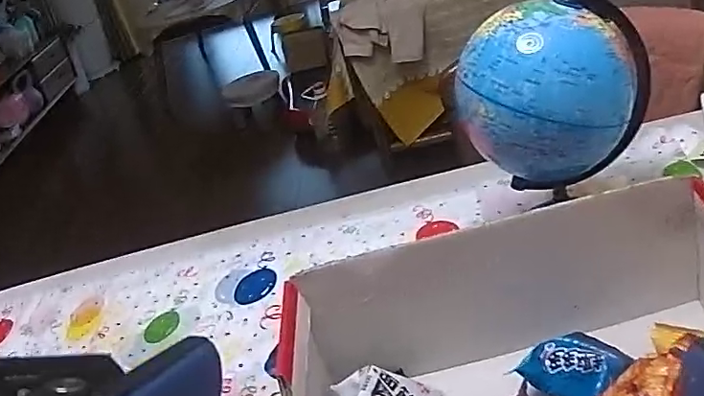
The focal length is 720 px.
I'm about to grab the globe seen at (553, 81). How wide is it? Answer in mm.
151 mm
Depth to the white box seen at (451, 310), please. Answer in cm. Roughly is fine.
48 cm
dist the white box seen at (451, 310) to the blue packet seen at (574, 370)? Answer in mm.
99 mm
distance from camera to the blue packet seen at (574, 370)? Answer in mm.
424 mm
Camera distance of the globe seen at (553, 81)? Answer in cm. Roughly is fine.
49 cm
